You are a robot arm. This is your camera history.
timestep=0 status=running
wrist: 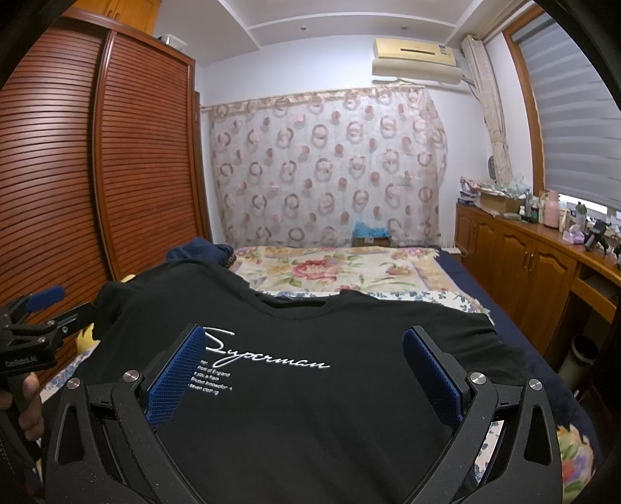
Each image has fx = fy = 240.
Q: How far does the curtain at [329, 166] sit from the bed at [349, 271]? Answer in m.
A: 1.18
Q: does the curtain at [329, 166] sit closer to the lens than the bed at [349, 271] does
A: No
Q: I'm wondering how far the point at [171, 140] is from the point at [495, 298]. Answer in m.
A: 2.29
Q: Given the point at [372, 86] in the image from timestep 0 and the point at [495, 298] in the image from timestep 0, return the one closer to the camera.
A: point at [495, 298] in the image from timestep 0
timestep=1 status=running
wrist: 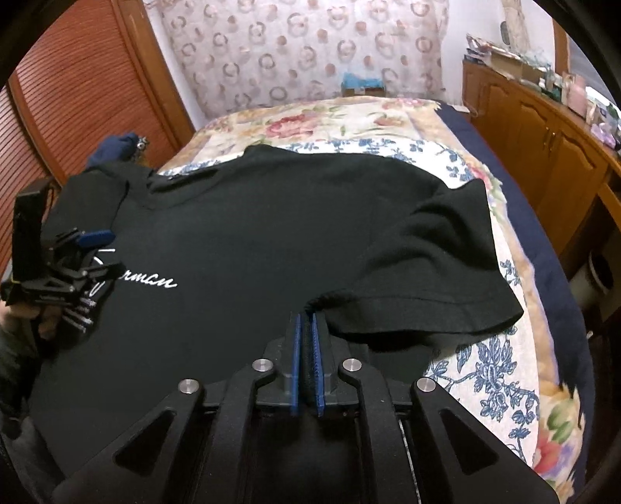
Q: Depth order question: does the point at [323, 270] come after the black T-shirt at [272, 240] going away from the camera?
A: No
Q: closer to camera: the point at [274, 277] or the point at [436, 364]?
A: point at [436, 364]
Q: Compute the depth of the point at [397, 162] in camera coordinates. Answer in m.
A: 0.18
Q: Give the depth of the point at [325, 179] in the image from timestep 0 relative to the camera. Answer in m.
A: 2.07
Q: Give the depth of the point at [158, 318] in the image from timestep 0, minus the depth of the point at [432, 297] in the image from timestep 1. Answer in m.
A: 0.22
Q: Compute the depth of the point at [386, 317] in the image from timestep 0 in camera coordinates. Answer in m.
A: 0.36
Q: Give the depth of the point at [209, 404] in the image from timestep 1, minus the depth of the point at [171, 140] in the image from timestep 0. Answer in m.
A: -0.98
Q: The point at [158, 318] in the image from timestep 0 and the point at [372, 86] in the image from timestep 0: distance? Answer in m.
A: 2.29
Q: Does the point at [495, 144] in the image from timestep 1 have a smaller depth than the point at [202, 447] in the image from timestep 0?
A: No
